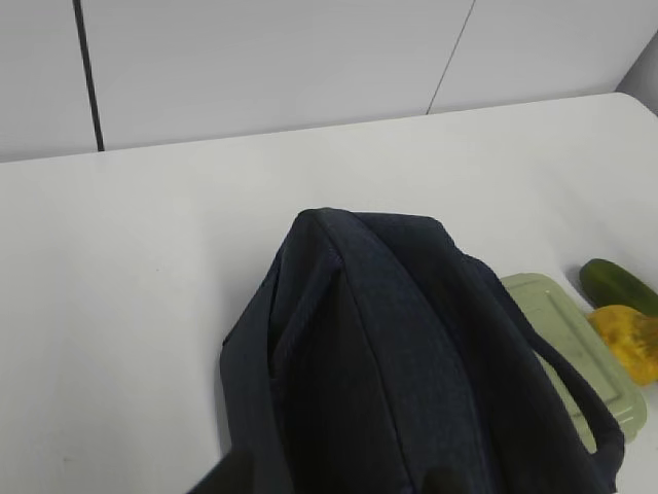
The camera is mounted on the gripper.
From the viewpoint of this photo, pixel (611,366) is 368 mm away.
From the look of it, pixel (31,326) is 371 mm from the camera.
In terms of distance to the camera, between pixel (296,85) and pixel (118,57) the larger belongs to pixel (296,85).
Pixel (207,169) sits 499 mm from the camera.
